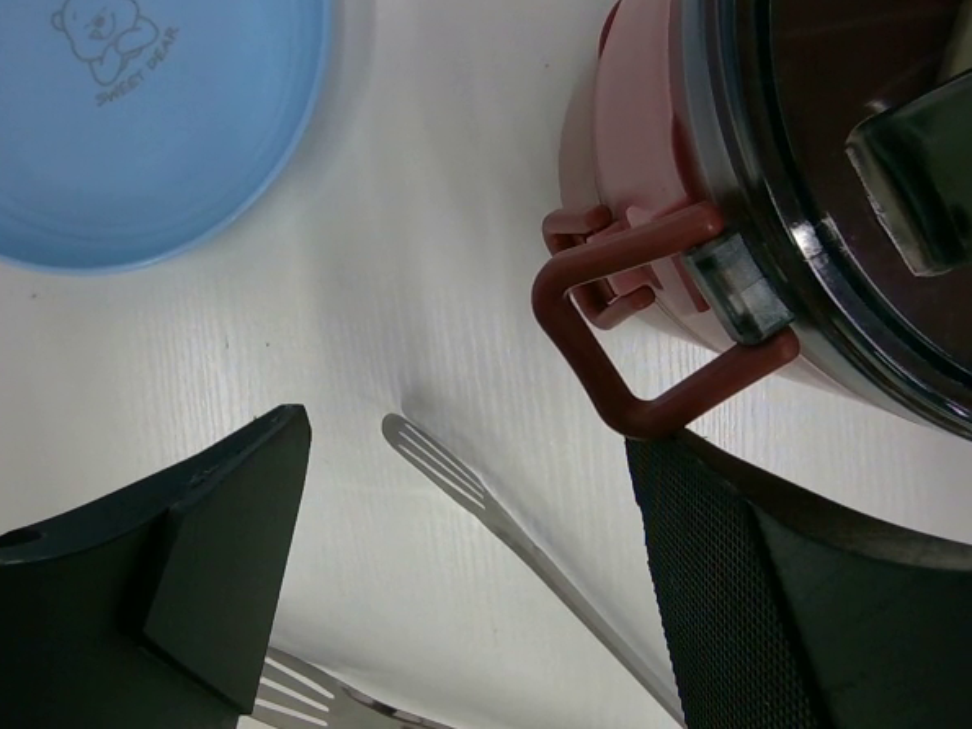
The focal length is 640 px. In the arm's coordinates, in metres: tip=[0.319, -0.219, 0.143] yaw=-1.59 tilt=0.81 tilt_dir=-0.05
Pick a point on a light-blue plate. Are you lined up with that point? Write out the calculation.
Light-blue plate: pixel (124, 90)
Where the gripper would land, going straight down: (459, 363)
Offset right in the image ~ -0.137 m
Offset up in the image ~ 0.114 m
Image right, in the arm's axes = (cos(yaw), sin(yaw)) = (cos(-1.59), sin(-1.59)) = (-0.019, -1.000)
Image up, in the arm's axes = (-sin(yaw), cos(yaw)) = (1.000, -0.019)
Move = offset right * image right + offset up * image up = -0.137 * (-0.019, -1.000) + 0.114 * (1.000, -0.019) = (0.117, 0.135) m
New position = tip + move = (0.319, -0.219) + (0.117, 0.135) = (0.436, -0.084) m
Distance to move = sqrt(0.117**2 + 0.135**2) = 0.179 m
Lined up (within 0.02 m)? 0.179 >= 0.02, so no
